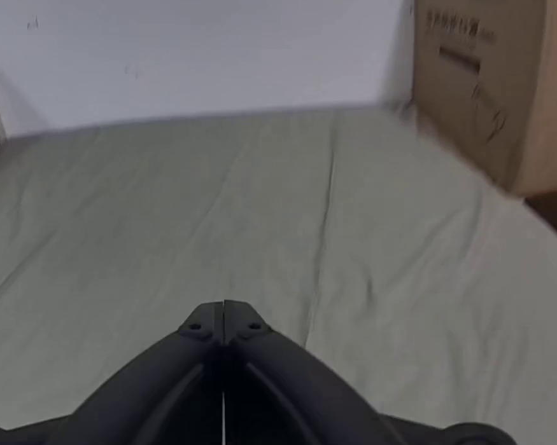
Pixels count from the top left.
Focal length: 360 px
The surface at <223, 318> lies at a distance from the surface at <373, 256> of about 47.4 centimetres.
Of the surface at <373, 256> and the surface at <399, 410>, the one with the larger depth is the surface at <373, 256>.
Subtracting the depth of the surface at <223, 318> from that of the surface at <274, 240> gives 48.5 centimetres.
